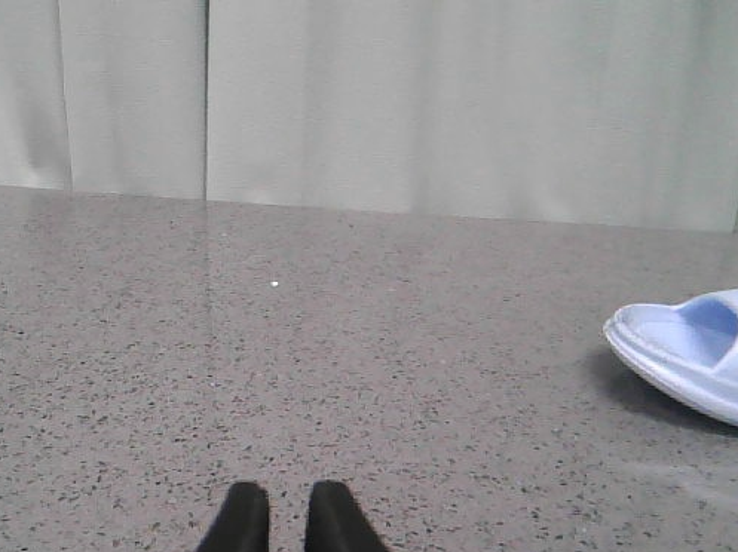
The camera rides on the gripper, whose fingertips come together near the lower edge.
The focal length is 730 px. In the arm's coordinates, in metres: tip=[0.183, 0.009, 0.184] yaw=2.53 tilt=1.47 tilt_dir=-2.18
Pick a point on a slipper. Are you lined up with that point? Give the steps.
Slipper: at (697, 349)
Spot straight below the gripper: below the image
Gap right in the image ≈ 0.188 m
Gap up in the image ≈ 0.203 m
Image right, in the arm's axes = (cos(yaw), sin(yaw)) = (cos(2.53), sin(2.53)) = (-0.819, 0.574)
Image up, in the arm's axes = (-sin(yaw), cos(yaw)) = (-0.574, -0.819)
Move = gap right × image right + gap up × image up = 0.188 × (-0.819, 0.574) + 0.203 × (-0.574, -0.819) = (-0.270, -0.058) m
Goal = tip + move = (0.183, 0.009) + (-0.270, -0.058) = (-0.087, -0.049) m
Length of the move = √((-0.270)² + (-0.058)²) = 0.276 m
Lined up (within 0.02 m)? 0.276 ≥ 0.02, so no
